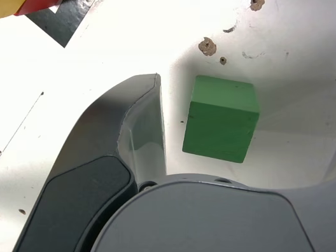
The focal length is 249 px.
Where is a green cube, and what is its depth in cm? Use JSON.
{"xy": [221, 118], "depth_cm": 14.7}
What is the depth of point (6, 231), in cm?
36.1
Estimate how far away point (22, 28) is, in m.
0.190
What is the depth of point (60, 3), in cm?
17.4
